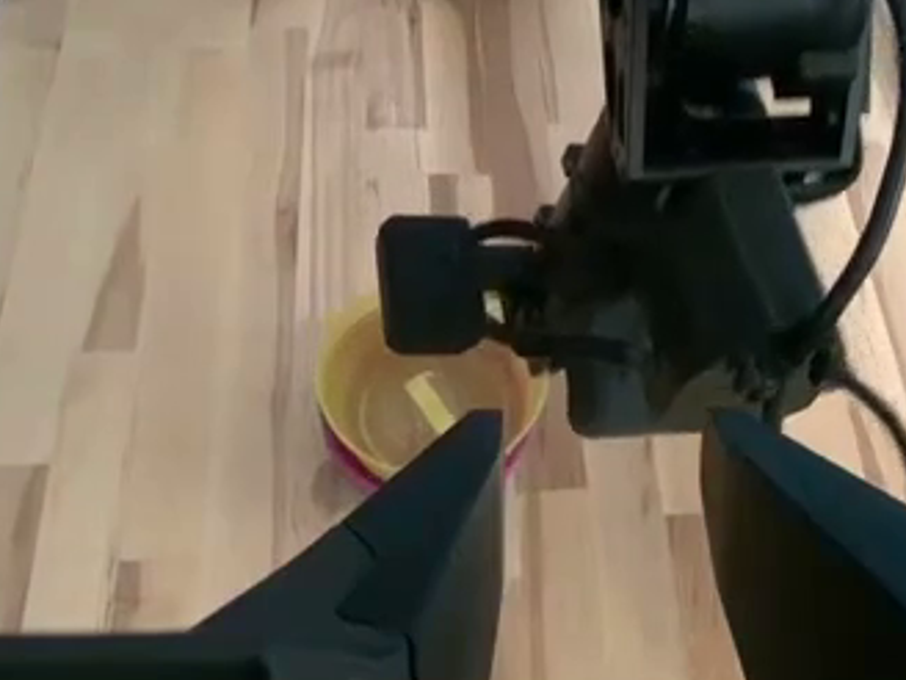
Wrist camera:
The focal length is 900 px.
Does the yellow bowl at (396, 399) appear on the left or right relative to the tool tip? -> left
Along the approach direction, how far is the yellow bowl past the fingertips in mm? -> 379mm
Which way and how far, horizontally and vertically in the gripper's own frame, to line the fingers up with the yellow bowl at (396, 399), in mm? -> 88mm left, 190mm down
